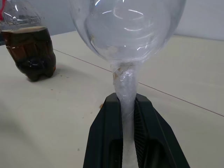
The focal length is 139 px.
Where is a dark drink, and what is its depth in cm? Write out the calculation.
Pixel: (31, 51)
Edges: (8, 52), (43, 26)
Size in pixels = sqrt((43 - 8)^2 + (52 - 26)^2) = 44 px
True size ≈ 7.0 cm
Depth = focal length * true size / size in pixels = 139 * 7.0 / 44 = 22.1 cm
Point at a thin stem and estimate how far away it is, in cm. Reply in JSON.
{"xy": [127, 91], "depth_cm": 8.1}
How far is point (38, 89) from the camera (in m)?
0.238
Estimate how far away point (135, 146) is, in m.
0.072
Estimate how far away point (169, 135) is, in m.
0.061
